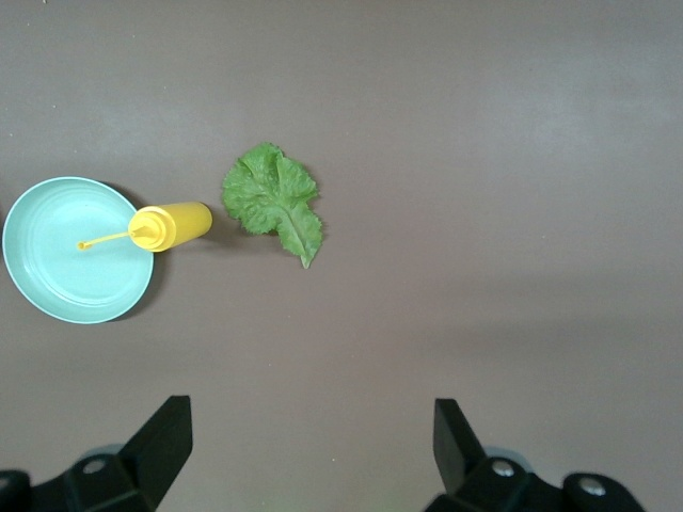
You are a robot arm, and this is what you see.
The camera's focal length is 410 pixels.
Question: how wide is the green lettuce leaf, more than 7.7 cm? (yes/no)
Answer: Yes

Question: How far does the camera sit from the mint-green plate?
Answer: 57.1 cm

Question: Longest visible extent of the green lettuce leaf?
Answer: 14.5 cm

Question: Tell me the distance from the viewpoint to the green lettuce leaf.
Answer: 54.5 cm

